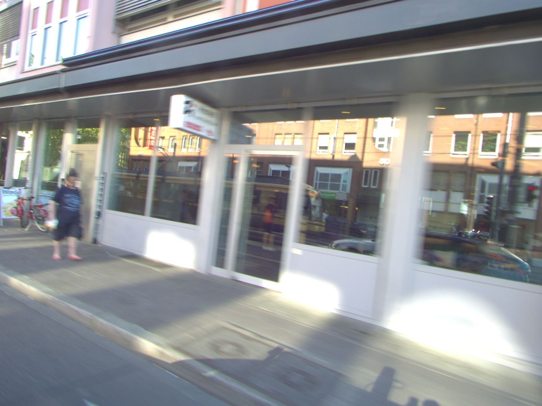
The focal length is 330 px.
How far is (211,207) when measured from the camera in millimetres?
6038

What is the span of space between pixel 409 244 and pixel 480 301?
3.19 ft

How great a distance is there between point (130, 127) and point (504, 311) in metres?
8.11

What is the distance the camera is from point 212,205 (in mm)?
6017

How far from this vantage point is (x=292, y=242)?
17.2ft

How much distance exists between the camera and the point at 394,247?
4438mm

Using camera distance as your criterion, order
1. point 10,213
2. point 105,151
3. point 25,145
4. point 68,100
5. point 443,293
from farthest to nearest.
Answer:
point 25,145, point 10,213, point 105,151, point 68,100, point 443,293

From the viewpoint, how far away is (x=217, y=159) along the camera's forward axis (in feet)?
19.8

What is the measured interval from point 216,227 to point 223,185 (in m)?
0.73

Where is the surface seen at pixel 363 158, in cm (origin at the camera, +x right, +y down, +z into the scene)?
(277, -128, 1026)

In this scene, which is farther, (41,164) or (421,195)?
(41,164)

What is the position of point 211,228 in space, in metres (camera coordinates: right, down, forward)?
(-1.08, 0.45, 6.02)

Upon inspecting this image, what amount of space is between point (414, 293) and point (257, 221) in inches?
425

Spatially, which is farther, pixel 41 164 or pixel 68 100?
pixel 41 164

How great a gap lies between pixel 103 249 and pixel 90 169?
1.96 meters

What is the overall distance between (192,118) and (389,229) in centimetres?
346

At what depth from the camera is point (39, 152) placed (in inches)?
368

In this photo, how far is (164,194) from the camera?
9356 mm

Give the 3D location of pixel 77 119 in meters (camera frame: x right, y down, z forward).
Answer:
(-4.94, -2.05, 8.39)

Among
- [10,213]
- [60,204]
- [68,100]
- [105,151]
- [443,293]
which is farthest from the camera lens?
[10,213]

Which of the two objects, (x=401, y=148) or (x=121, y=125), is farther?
(x=121, y=125)

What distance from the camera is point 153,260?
6.74 m

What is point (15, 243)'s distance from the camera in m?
7.21
